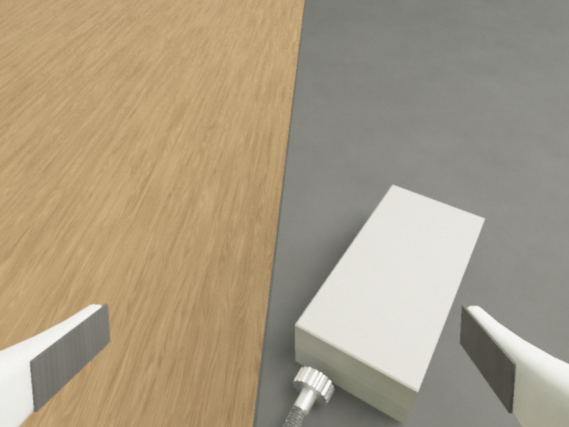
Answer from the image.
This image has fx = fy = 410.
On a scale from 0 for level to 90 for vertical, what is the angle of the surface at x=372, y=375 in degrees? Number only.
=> 90
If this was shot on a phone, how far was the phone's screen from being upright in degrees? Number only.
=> 44
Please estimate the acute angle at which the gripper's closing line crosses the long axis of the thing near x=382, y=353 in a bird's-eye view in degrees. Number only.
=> 60
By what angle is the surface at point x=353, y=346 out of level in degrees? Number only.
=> 0
